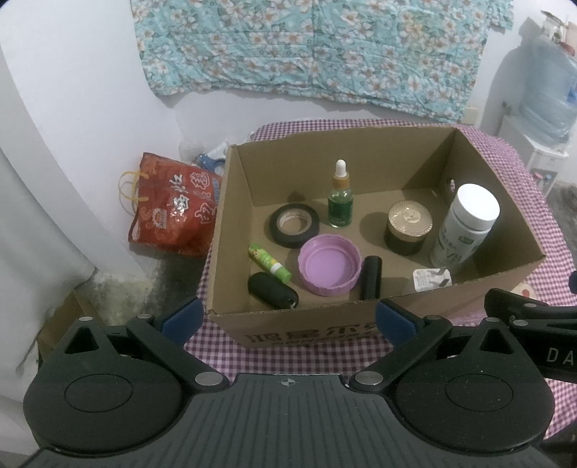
- If we want the green tube and the tall white bottle at (465, 226) less likely to touch, which way should the tall white bottle at (465, 226) be nudged sideways in the picture, left or right?
= right
- Dragging a cursor across the photo from the right edge to the left edge, which would it pass first, the green tube or the tall white bottle at (465, 226)?
= the tall white bottle
- Suppose the tape roll is moved to where the white blister pack now sits. Which way does it go in the image, left or right?
= right
- Rotate the picture 270 degrees clockwise. Does the white blister pack end up below or above the purple lid?
= above
- Which half of a mirrored copy of this photo contains the gold-lidded jar, left or right?
= left
